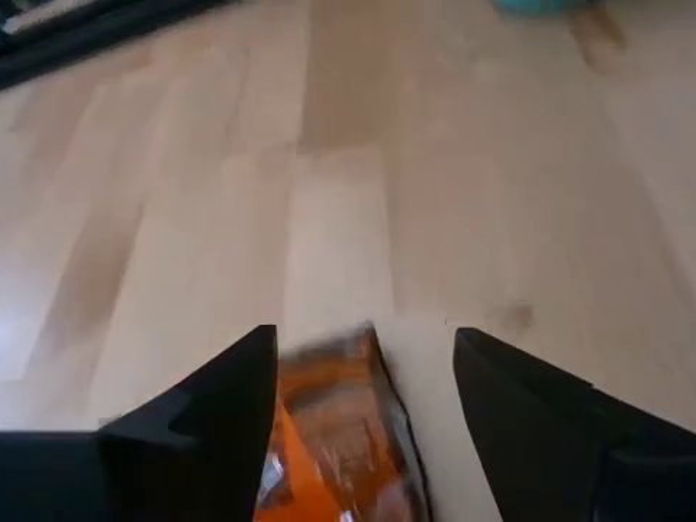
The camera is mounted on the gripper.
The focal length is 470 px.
Q1. How much deeper does the spot at pixel <125, 193> sit in the image than the spot at pixel <3, 419> in mm? Leave out the unit.
A1. 68

Q2. From this vantage point, how far off is the spot at pixel <331, 158> in mm? Leave out the unit.
A2. 239

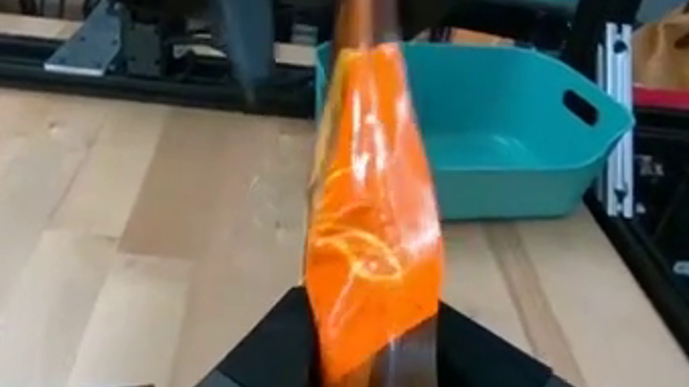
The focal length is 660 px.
Q3. From this vantage point, how far off is the spot at pixel <33, 130> in mm? Leave out the unit.
A3. 474

